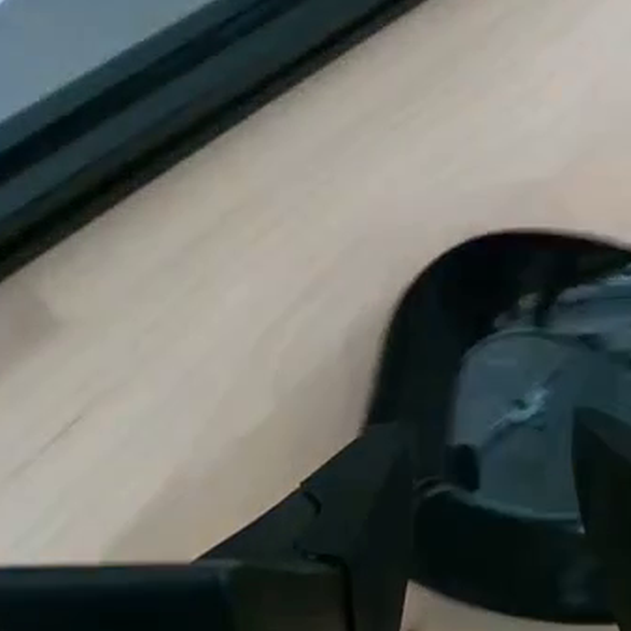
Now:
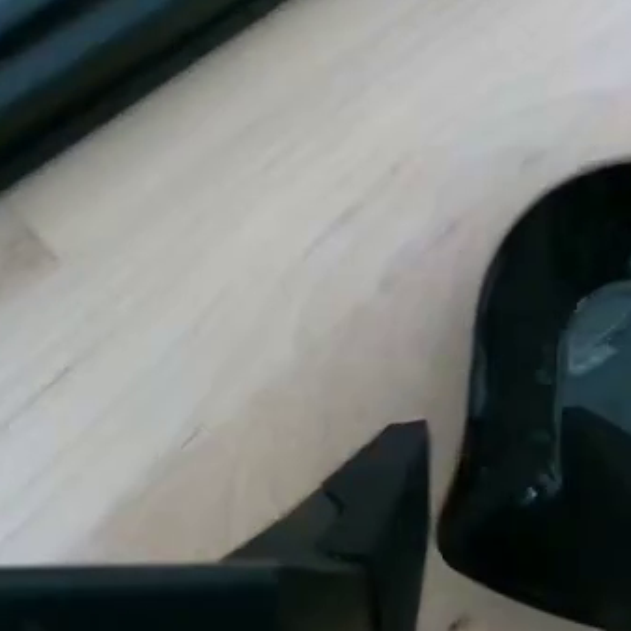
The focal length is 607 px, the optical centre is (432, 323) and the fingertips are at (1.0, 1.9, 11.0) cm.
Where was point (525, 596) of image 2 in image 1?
[473, 599]
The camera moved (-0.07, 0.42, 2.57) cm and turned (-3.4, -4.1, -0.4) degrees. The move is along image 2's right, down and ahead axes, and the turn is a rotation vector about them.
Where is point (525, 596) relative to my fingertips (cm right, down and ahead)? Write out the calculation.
In image 1: (473, 599)
Lens distortion: small
With the camera's turn undone = (473, 599) rotated by (3.4, 4.1, 0.4) degrees = (514, 559)
Shift in y = 559 - 596 = -37 px
Pixels from centre = 559 - 323 = 236 px
Depth = (focal length × move down - pixels from centre × move ahead) / shift = (607 × 0.42 - 236 × 2.57) / (-37) = (254.94 - 606.52) / (-37) = -351.58 / (-37) = 9.5 cm
Right of the camera = (x - centre x) × depth / focal length = (525 - 432) × 9.5 / 607 = 1.5 cm
Down from the camera = (y - centre y) × depth / focal length = (596 - 323) × 9.5 / 607 = 4.3 cm
Offset = (right, down, depth) - fingertips = (1.5, 4.3, 9.5) - (1.0, 1.9, 11.0) = (0.5, 2.4, -1.5) cm
Between the fingers? maybe
